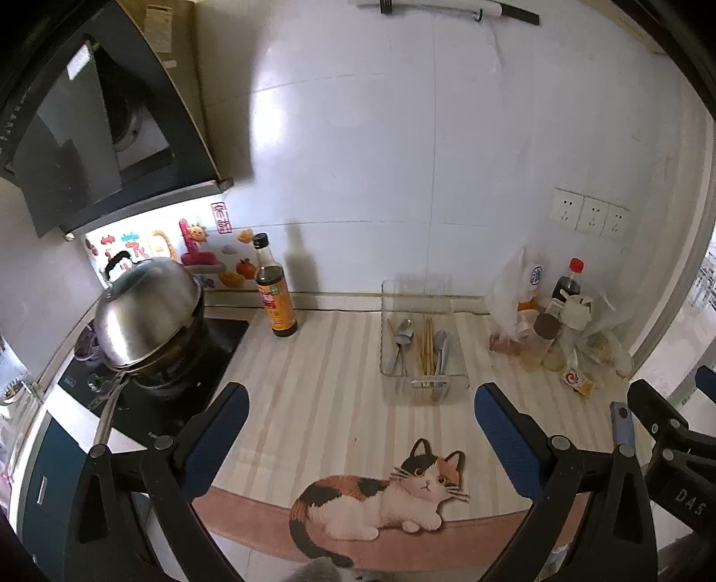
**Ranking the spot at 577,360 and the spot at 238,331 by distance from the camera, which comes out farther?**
The spot at 238,331

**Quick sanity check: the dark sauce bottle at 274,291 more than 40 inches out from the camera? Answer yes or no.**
No

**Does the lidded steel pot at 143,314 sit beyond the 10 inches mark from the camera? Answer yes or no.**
Yes

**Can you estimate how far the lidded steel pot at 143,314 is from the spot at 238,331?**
10.4 inches

